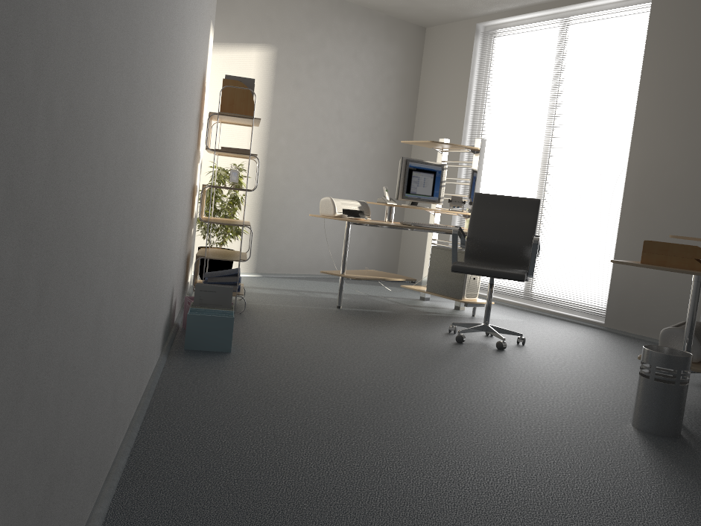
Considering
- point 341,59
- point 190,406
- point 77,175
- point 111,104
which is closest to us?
point 77,175

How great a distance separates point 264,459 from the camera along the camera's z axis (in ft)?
7.21

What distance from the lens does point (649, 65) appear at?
5.55m

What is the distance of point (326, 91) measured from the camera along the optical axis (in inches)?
278

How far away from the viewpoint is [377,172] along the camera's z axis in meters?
7.62

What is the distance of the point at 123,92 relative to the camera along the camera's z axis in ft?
5.14

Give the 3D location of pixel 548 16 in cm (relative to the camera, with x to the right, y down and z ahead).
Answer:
(197, -245, 655)

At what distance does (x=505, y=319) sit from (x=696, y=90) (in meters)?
2.39

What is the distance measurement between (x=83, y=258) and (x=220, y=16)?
216 inches

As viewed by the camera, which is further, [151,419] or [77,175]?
[151,419]

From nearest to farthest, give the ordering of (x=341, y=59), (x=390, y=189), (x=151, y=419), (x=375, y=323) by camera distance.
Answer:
(x=151, y=419) < (x=375, y=323) < (x=341, y=59) < (x=390, y=189)

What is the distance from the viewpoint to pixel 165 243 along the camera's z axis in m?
2.95

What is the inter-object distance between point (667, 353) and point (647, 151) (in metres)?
2.99

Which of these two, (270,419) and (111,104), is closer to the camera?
(111,104)

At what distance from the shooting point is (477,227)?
4856 millimetres

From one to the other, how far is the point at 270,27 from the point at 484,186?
275 centimetres

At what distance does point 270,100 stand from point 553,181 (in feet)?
9.57

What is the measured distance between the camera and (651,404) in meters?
2.93

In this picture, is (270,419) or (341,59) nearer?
(270,419)

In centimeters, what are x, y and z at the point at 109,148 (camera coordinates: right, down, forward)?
(-53, -25, 146)

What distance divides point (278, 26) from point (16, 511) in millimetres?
6245

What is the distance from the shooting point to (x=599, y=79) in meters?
5.99

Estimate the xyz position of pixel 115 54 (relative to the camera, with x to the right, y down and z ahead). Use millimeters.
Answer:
(-509, -452, 1434)
